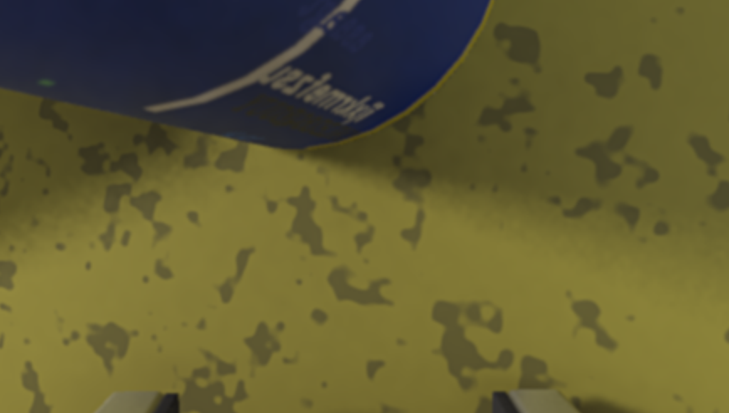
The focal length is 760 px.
larger camera distance the point at (20, 125) or the point at (550, 314) ... the point at (20, 125)
larger camera distance the point at (199, 227) or the point at (677, 52) ... the point at (199, 227)
the point at (348, 373) z distance from camera ... 13.8 centimeters
point-to-point distance the point at (199, 227)–the point at (504, 264) ... 5.9 centimeters
the point at (298, 355) depth from viewpoint ... 14.1 centimeters
the point at (504, 264) distance from lens ... 13.1 centimeters
Euclidean distance the point at (677, 52) to the point at (298, 355) ... 8.3 centimeters
